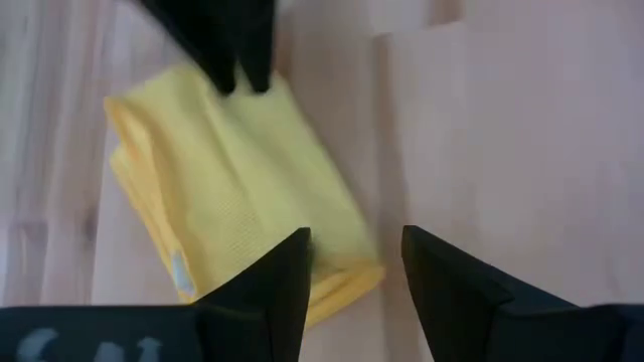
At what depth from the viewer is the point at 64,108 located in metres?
0.232

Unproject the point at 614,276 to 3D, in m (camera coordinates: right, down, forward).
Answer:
(0.114, 0.036, 0.127)

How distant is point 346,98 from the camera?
0.171m

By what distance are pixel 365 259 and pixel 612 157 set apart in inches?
4.37

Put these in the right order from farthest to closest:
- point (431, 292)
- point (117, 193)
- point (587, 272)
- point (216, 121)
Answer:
1. point (117, 193)
2. point (216, 121)
3. point (587, 272)
4. point (431, 292)

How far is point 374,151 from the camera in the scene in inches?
6.39

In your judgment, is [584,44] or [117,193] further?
[117,193]

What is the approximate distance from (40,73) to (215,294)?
287 millimetres

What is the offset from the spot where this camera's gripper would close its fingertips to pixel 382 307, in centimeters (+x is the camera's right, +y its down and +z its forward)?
(1.7, 3.8, 4.0)

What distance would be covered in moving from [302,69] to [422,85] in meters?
0.066

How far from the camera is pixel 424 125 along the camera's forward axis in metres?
0.157

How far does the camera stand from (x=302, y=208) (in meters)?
0.154

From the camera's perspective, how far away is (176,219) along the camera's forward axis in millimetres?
164

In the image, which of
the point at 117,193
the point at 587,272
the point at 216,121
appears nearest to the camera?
the point at 587,272

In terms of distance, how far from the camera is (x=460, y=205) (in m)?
0.147

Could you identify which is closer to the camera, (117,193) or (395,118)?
(395,118)

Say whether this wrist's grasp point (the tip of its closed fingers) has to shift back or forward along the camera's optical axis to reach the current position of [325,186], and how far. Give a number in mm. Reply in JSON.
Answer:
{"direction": "forward", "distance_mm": 46}

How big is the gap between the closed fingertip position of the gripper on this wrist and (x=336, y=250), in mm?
39

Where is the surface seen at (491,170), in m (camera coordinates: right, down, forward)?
(0.075, -0.006, 0.146)

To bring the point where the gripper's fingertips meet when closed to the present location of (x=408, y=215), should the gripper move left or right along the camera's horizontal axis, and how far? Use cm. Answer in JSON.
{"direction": "right", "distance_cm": 2.9}

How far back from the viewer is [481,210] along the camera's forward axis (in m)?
0.144

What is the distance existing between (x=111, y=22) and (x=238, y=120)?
15.0 centimetres

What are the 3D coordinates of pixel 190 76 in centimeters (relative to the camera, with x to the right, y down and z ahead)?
(-7.5, -6.0, 18.2)

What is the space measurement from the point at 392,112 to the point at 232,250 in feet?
0.342

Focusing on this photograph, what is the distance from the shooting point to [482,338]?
61 millimetres

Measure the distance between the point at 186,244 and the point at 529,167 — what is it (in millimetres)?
164
